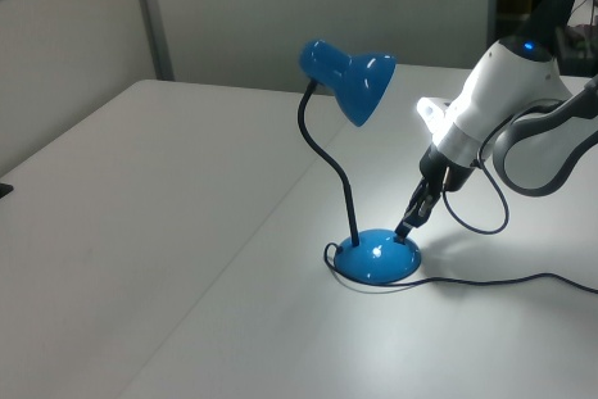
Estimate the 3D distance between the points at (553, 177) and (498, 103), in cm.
13.4
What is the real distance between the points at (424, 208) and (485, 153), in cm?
12.3
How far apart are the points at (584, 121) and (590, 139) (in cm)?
2.4
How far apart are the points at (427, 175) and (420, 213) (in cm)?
5.7
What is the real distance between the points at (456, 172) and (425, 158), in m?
0.053
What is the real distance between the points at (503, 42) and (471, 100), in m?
0.083
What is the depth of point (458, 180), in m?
1.129
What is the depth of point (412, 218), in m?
1.163
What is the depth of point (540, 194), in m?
0.996
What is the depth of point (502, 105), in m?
1.028
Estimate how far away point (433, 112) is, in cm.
111.7
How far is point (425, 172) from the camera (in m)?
1.137
